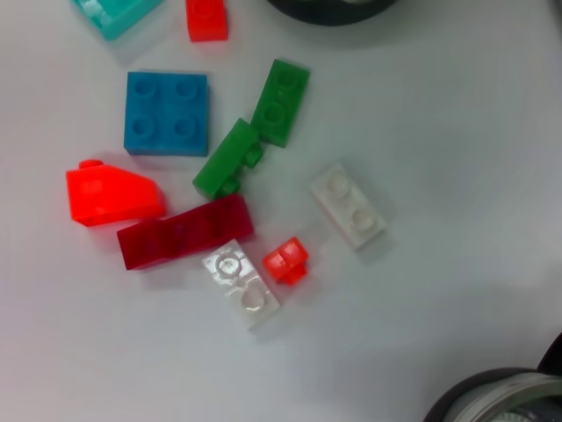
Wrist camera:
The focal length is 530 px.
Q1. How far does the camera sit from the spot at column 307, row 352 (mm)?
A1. 202 mm

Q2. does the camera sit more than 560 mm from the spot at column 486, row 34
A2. no

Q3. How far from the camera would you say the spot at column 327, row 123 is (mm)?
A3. 219 mm

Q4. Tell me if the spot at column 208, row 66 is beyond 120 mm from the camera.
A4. yes

